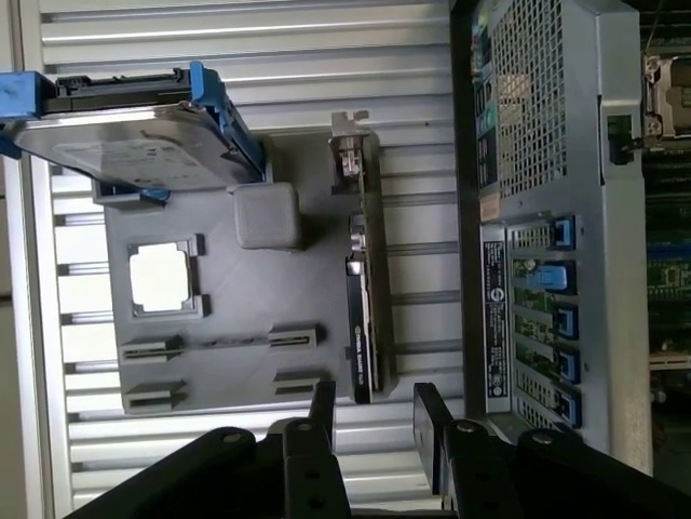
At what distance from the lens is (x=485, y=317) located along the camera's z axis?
32.2 centimetres

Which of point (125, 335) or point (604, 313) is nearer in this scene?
point (604, 313)

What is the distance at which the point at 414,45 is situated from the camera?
0.34m

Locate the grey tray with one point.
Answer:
(217,358)

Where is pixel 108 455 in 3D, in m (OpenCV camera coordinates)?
(-0.192, 0.155, 0.342)

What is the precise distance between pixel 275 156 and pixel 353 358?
154 millimetres

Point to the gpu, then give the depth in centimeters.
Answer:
(366, 314), 26.0 centimeters

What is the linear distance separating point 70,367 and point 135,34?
0.27m

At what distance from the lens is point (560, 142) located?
0.650 ft

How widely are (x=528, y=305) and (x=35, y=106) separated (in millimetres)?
292

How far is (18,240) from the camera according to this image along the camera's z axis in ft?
1.10

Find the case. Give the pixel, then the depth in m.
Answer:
[540, 130], 0.221 m

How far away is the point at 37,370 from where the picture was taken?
33.9cm

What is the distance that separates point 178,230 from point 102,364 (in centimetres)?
12.5

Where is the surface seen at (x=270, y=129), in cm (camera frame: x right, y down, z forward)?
(-6.0, -10.7, 33.8)

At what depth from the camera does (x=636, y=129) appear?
168 mm

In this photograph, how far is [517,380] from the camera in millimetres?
310

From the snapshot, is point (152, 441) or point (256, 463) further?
point (152, 441)

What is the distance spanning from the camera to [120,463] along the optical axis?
34.2 cm
